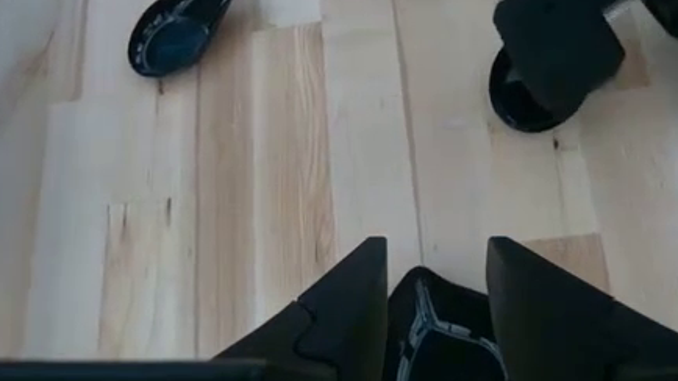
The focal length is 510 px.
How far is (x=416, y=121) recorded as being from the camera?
0.276 metres

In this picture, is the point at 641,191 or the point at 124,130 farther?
the point at 124,130

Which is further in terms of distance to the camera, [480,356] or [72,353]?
[72,353]

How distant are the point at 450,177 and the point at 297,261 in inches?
3.62

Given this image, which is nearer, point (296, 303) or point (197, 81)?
point (296, 303)

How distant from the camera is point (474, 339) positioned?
0.753 ft

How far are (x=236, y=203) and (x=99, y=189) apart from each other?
0.086 meters

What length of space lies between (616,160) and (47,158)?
1.070 feet

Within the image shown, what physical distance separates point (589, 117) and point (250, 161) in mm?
187

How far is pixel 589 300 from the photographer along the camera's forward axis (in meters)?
0.072

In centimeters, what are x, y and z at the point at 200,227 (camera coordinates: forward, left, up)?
(28.8, 7.5, -2.0)

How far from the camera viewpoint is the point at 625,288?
9.06 inches

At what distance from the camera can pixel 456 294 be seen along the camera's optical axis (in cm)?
22.8

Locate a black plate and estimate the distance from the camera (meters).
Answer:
[436, 356], 0.232 meters

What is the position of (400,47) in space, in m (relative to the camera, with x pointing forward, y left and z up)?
(0.289, -0.036, 0.083)

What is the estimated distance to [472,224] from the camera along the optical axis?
25.5 cm

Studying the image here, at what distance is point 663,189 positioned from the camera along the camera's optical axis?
9.33 inches

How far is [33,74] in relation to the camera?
0.342 meters
